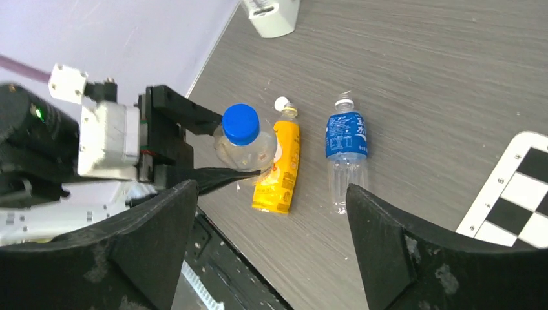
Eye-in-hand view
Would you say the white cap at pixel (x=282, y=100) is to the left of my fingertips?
No
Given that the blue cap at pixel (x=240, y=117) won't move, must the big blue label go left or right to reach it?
Left
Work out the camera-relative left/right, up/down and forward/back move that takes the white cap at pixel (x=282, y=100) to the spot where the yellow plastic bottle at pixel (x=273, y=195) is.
0.8 in to the left, 7.2 in down, 3.6 in back
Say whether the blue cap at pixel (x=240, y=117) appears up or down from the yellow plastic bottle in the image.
Up
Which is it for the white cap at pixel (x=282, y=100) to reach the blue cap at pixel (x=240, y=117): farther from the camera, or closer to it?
Closer
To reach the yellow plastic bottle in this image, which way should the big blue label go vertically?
Down
